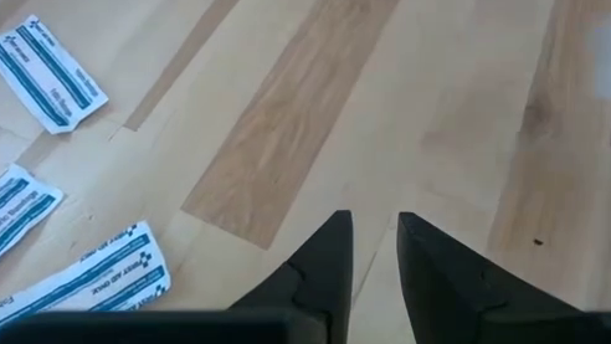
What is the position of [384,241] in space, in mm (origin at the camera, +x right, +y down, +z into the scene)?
(35, 30, 175)

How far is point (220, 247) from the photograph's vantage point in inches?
7.06

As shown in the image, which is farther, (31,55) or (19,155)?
(31,55)

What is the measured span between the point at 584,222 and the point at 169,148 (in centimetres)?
19.6

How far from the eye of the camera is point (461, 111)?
0.201 m

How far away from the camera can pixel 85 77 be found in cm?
22.6

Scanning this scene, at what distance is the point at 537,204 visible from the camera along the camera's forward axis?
0.177 m

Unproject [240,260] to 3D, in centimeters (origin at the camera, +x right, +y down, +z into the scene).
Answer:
(-2.7, 3.7, 17.6)

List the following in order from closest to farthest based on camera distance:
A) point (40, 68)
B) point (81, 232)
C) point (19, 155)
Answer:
1. point (81, 232)
2. point (19, 155)
3. point (40, 68)

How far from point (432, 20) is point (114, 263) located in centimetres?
20.7

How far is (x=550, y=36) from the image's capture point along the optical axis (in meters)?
0.218

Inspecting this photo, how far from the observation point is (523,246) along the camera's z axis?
0.169 meters

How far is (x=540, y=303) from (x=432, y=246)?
0.025 metres

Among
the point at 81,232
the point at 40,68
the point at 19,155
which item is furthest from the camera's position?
the point at 40,68

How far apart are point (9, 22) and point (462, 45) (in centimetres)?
26.6

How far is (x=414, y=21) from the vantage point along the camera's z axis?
23.0 cm

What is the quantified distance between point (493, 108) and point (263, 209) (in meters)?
0.126

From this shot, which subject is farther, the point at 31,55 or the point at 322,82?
the point at 31,55

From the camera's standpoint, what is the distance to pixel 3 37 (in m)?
0.244

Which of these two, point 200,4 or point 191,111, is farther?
point 200,4

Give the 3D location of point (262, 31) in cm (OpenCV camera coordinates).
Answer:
(-2.4, -8.1, 23.4)

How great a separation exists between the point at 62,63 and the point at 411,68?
19.3cm

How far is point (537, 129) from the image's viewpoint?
0.193 m
